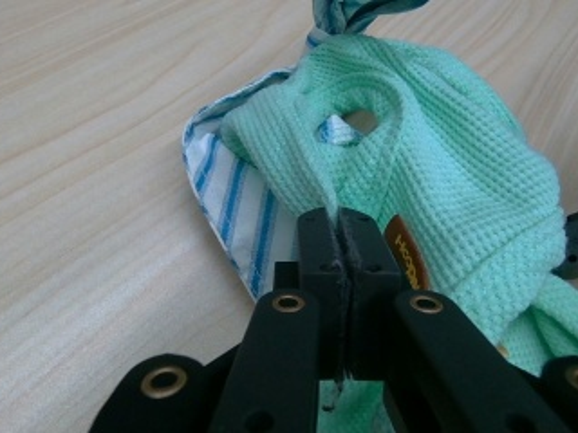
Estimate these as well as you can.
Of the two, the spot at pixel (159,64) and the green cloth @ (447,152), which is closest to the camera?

The green cloth @ (447,152)

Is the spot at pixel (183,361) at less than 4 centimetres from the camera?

Nope

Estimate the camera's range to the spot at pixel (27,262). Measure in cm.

Around 14.2 centimetres

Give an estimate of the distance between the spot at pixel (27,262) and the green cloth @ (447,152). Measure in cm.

Around 15.8 centimetres

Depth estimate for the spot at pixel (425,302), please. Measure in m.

Around 0.074 metres

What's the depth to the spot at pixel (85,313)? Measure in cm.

Around 13.6 centimetres

